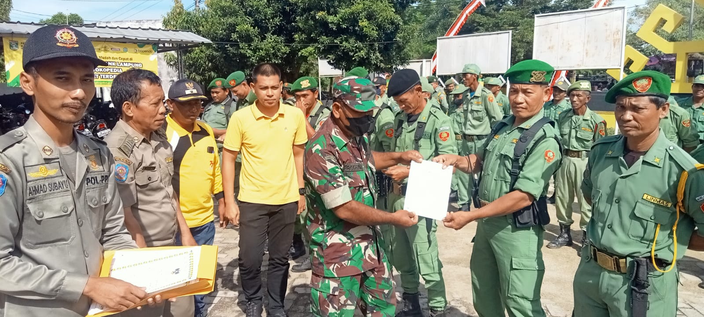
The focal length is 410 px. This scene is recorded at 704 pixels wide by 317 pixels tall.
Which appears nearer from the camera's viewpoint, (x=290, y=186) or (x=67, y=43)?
(x=67, y=43)

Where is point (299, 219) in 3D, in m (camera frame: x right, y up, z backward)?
(-0.66, -0.77, -5.22)

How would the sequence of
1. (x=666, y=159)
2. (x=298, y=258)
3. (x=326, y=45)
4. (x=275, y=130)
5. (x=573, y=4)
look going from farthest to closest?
(x=573, y=4)
(x=326, y=45)
(x=298, y=258)
(x=275, y=130)
(x=666, y=159)

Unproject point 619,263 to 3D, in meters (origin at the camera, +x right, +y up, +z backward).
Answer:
(1.42, -0.56, -2.21)

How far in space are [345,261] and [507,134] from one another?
143cm

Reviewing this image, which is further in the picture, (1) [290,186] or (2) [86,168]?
(1) [290,186]

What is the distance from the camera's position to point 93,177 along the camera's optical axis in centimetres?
180

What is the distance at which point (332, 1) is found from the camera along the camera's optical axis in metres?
14.9

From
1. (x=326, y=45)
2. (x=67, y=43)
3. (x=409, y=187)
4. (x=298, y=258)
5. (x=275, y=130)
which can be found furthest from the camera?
(x=326, y=45)

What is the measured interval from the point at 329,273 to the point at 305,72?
1782 centimetres

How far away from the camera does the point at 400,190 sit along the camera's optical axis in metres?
3.69

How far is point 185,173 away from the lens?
3318 millimetres

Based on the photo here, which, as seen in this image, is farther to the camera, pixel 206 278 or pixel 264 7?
pixel 264 7

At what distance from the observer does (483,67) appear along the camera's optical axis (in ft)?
45.1

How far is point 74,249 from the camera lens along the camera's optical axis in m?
1.64

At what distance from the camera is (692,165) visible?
6.77 ft

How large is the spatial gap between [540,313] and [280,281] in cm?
210

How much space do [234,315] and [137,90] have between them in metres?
2.26

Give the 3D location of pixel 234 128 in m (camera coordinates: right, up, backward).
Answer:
(-1.04, 0.26, -3.65)

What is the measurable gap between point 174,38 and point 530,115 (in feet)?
23.4

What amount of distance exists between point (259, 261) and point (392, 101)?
5.44m

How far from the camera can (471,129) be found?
7.93 meters

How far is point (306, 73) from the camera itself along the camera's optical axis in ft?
64.3
